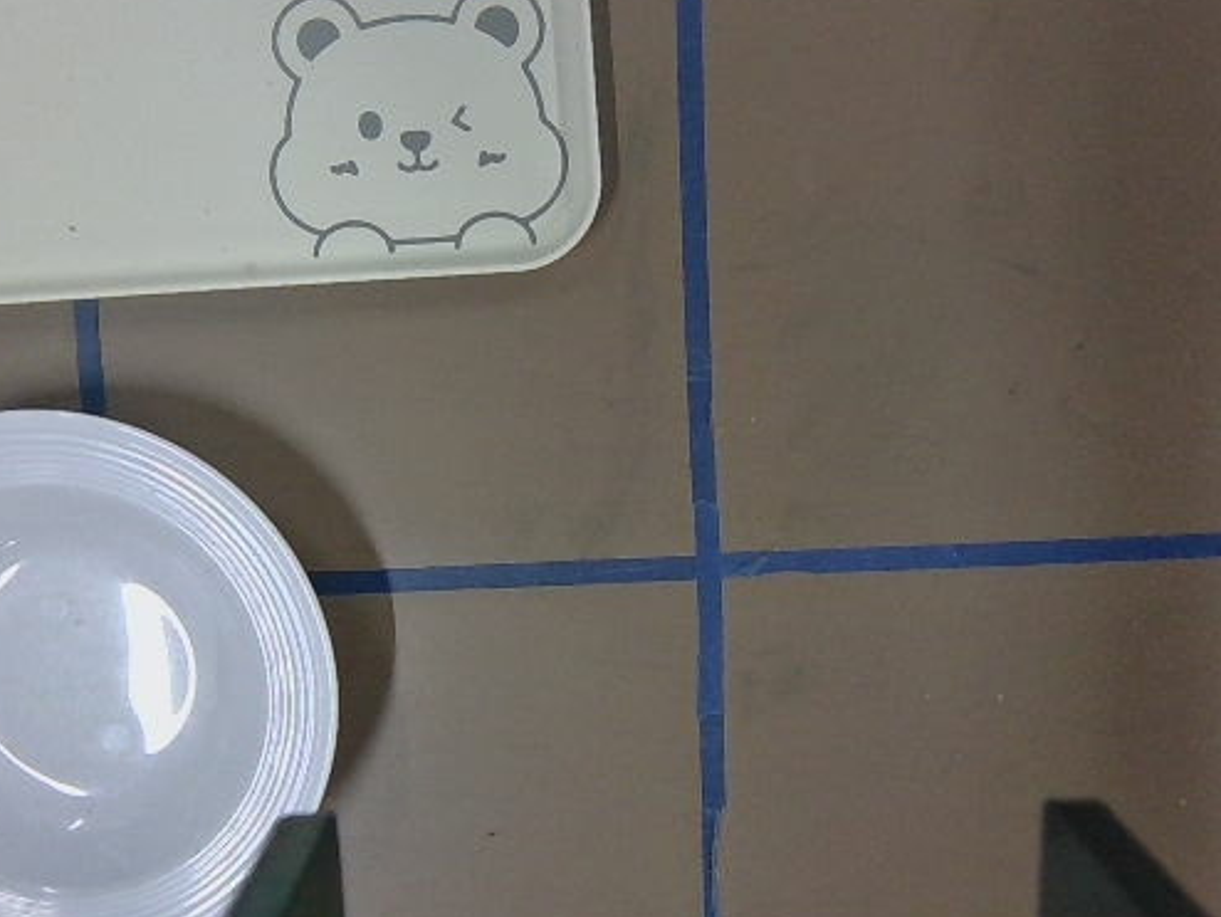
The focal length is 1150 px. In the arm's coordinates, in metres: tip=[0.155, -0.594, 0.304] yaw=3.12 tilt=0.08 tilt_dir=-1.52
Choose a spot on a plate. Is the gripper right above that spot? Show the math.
Plate: pixel (53, 690)
Spot straight below the gripper: (635, 533)
Gap right in the image ≈ -0.241 m
Gap up in the image ≈ -0.061 m
Image right, in the arm's axes = (cos(yaw), sin(yaw)) = (cos(3.12), sin(3.12)) = (-1.000, 0.022)
Image up, in the arm's axes = (-sin(yaw), cos(yaw)) = (-0.022, -1.000)
Move = gap right × image right + gap up × image up = -0.241 × (-1.000, 0.022) + (-0.061) × (-0.022, -1.000) = (0.242, 0.056) m
Target = tip + move = (0.155, -0.594) + (0.242, 0.056) = (0.397, -0.538) m
Length of the move = √(0.242² + 0.056²) = 0.248 m
Lined up (within 0.02 m)? 0.248 ≥ 0.02, so no
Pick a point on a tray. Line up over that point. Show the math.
Tray: pixel (176, 48)
Spot straight below the gripper: (635, 533)
Gap right in the image ≈ -0.175 m
Gap up in the image ≈ 0.194 m
Image right, in the arm's axes = (cos(yaw), sin(yaw)) = (cos(3.12), sin(3.12)) = (-1.000, 0.022)
Image up, in the arm's axes = (-sin(yaw), cos(yaw)) = (-0.022, -1.000)
Move = gap right × image right + gap up × image up = -0.175 × (-1.000, 0.022) + 0.194 × (-0.022, -1.000) = (0.171, -0.198) m
Target = tip + move = (0.155, -0.594) + (0.171, -0.198) = (0.326, -0.792) m
Length of the move = √(0.171² + (-0.198)²) = 0.262 m
Lined up to begin with (within 0.02 m)? 0.262 ≥ 0.02, so no
